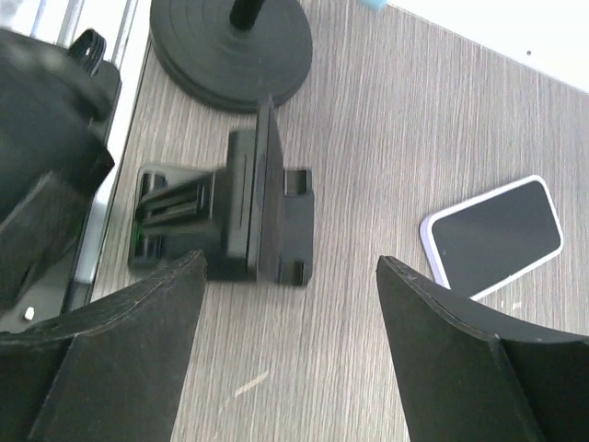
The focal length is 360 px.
How far is the point at (420, 198) from the point at (129, 282), in millimetres?
221 mm
Which of the point at (560, 158) and the point at (420, 198) is at the greater distance from the camera?
the point at (560, 158)
Of the point at (200, 412) and the point at (492, 163), which lies nearer to the camera?
the point at (200, 412)
Say the depth of the point at (129, 282). Report lengths in millimetres.
209 mm
